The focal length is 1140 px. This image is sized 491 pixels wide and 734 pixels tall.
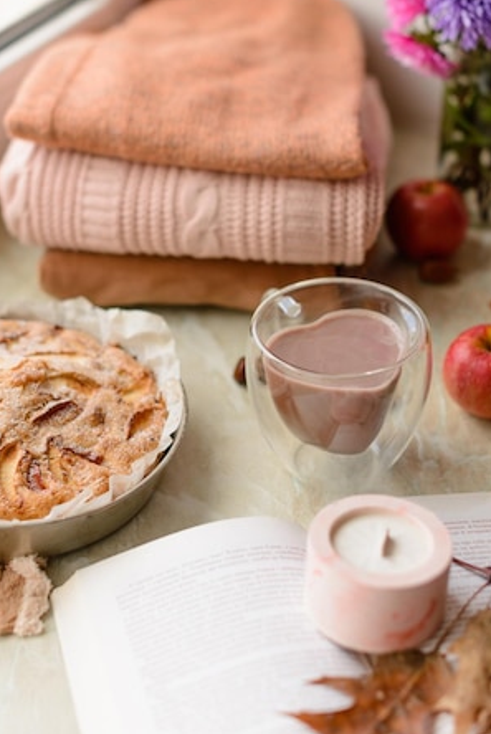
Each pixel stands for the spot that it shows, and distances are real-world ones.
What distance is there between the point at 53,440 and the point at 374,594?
26cm

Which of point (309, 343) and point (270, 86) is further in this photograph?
point (270, 86)

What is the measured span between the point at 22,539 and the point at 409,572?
0.26 m

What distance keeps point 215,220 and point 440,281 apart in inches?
9.3

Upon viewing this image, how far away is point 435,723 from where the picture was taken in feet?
2.19

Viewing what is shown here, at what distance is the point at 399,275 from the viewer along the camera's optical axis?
3.53 feet

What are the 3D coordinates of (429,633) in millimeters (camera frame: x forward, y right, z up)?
(704, 112, -162)

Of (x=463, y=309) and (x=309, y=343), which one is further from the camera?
(x=463, y=309)

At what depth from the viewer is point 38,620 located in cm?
74

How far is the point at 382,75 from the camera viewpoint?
1289 millimetres

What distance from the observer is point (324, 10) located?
1213 millimetres

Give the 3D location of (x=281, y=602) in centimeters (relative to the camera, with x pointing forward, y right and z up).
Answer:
(73, 2, -15)

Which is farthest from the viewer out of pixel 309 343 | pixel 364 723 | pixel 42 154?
pixel 42 154

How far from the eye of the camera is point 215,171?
97 cm

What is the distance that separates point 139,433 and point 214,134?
285mm

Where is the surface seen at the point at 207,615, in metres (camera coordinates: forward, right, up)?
(0.72, -0.02, -0.16)

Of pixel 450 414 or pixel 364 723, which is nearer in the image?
pixel 364 723

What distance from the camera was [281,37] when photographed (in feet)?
3.70

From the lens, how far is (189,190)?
0.97m

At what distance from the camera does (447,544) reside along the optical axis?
697 millimetres

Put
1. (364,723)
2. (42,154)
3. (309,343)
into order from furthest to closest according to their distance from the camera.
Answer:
(42,154) > (309,343) > (364,723)

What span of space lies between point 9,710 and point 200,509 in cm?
20

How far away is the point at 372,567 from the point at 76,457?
0.75 feet
